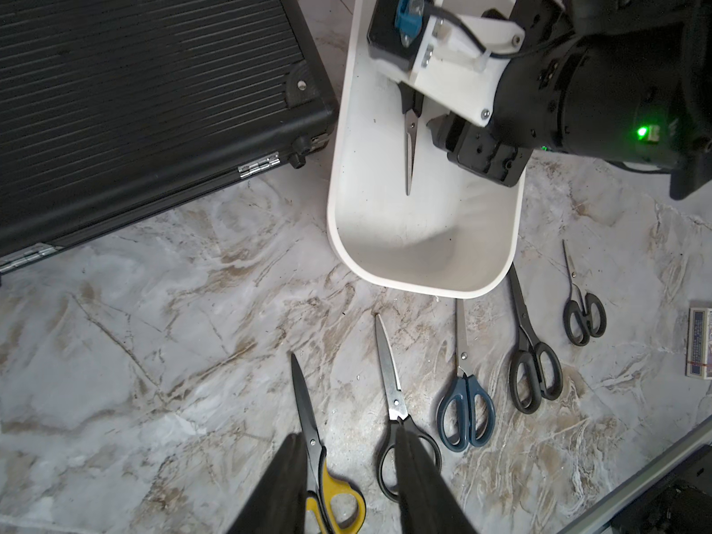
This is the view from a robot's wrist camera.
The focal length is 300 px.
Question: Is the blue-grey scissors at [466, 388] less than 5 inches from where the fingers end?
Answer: no

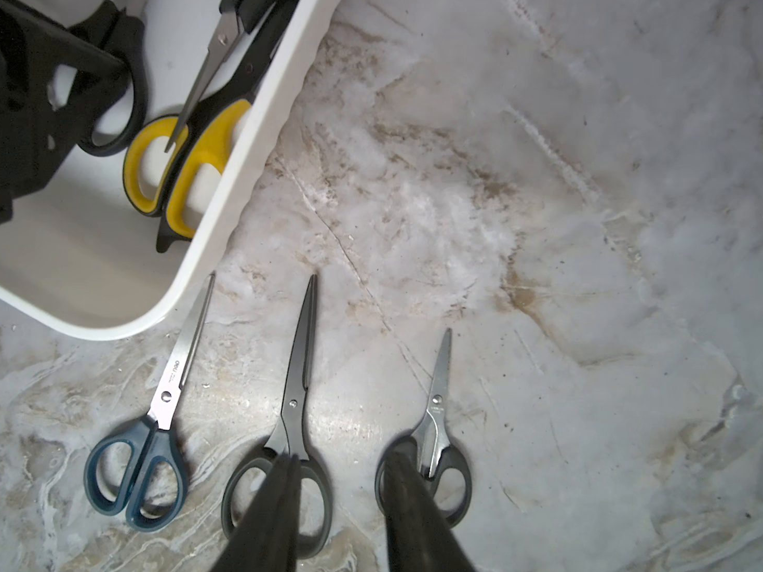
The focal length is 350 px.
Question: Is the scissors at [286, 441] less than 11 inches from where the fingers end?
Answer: yes

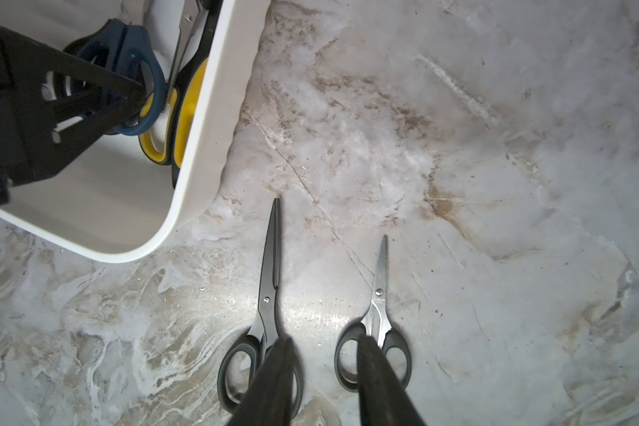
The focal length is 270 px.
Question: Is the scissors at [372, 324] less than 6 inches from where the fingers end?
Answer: yes

